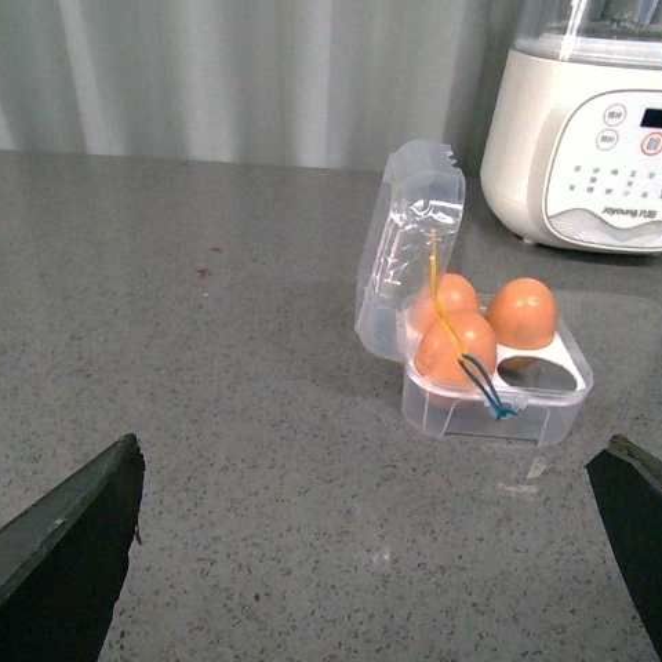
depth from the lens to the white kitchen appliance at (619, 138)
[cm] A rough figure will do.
44 centimetres
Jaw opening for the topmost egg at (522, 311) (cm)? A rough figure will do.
4 centimetres
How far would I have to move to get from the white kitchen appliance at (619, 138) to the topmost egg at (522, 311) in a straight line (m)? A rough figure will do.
0.24 metres
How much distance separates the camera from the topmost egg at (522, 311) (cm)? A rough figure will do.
31 centimetres
